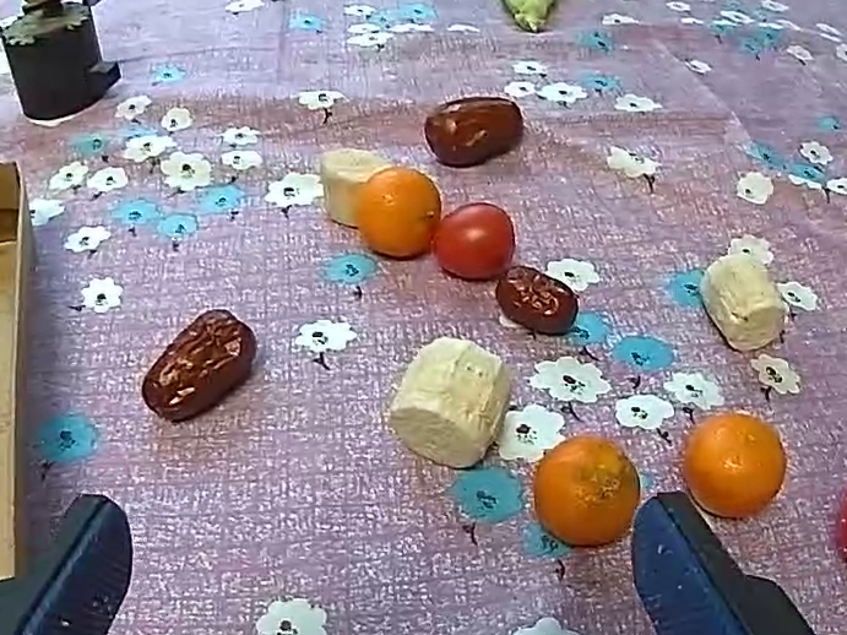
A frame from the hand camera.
If the photo were rotated 90 degrees clockwise, which would be further right: the orange @ (733, 456) or the red tomato @ (474, 240)?
the red tomato
In image coordinates where x increases rightward, what sign, positive or negative, does the horizontal displacement from the red tomato @ (474, 240) to the orange @ (733, 456) have?
positive
If this photo were rotated 90 degrees clockwise, would the red tomato @ (474, 240) end up below or above the orange @ (733, 456)?
above
